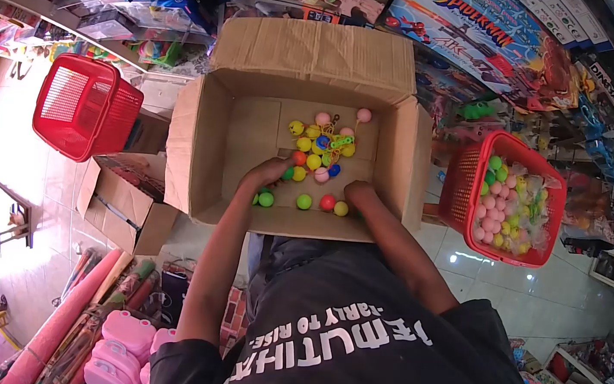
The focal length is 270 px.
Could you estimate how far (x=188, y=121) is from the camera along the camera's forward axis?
450 mm

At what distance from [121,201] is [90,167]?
242 mm

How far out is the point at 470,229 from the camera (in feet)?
1.64

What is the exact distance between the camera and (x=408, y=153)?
48.1 cm

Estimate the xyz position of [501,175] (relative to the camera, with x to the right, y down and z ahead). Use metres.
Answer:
(0.516, -0.056, 0.566)

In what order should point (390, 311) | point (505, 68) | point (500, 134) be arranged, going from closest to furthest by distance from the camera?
point (390, 311), point (505, 68), point (500, 134)

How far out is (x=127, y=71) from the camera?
3.844 ft

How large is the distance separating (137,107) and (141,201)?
43.4cm

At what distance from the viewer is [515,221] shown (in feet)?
1.86

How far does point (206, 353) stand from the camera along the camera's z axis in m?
0.25

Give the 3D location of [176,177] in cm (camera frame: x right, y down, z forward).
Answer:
(-26.1, -3.4, 48.9)

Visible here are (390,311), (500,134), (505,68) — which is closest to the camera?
(390,311)

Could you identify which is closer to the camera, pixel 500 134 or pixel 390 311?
pixel 390 311

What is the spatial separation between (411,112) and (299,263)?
1.149ft

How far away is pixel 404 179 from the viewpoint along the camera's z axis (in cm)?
49.2

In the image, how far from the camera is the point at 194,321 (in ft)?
0.91

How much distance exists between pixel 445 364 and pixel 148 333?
1.08 m

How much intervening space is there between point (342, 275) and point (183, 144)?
14.45 inches

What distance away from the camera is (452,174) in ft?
2.13

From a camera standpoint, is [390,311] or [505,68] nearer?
[390,311]

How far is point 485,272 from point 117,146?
2.16 meters

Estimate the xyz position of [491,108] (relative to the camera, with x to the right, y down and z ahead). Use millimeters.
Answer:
(601, -285, 685)
